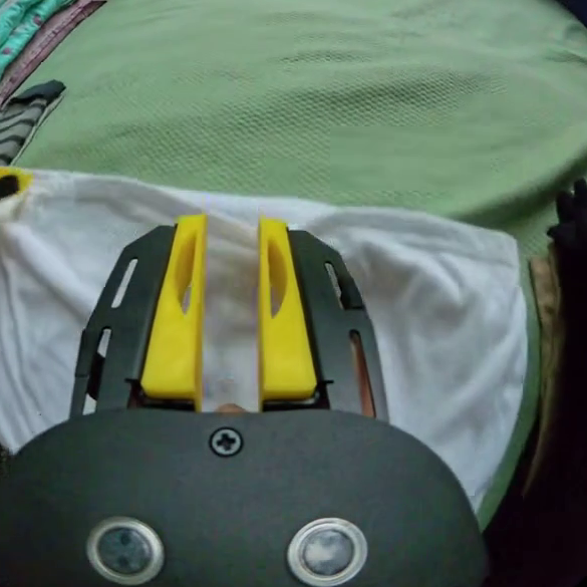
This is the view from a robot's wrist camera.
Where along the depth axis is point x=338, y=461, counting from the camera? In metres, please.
0.053m
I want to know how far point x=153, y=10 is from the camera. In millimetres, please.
339mm
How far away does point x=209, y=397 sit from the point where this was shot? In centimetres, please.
19.8cm
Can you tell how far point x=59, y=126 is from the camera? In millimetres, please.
252mm
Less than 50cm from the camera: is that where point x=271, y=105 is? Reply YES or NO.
YES
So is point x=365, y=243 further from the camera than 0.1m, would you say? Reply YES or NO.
YES
